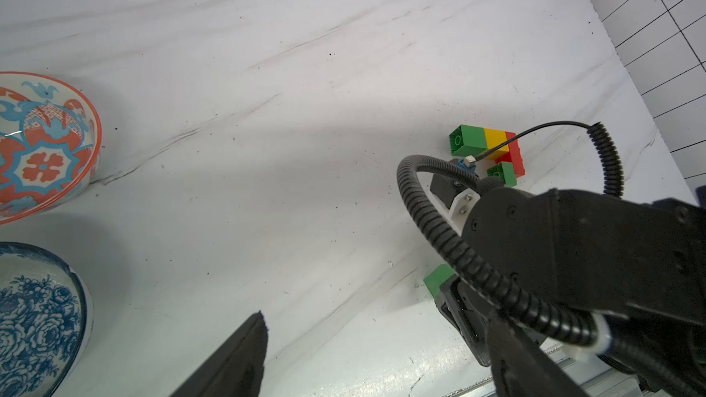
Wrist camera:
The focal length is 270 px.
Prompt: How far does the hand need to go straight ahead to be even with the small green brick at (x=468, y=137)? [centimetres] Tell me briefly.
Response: 28.7 cm along the approach axis.

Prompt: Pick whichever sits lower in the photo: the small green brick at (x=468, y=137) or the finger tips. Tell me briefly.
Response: In the photo, the finger tips appear lower than the small green brick at (x=468, y=137).

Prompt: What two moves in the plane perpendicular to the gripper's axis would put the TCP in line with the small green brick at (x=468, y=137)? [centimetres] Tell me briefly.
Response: Move 14.1 cm to the right and 4.2 cm down.

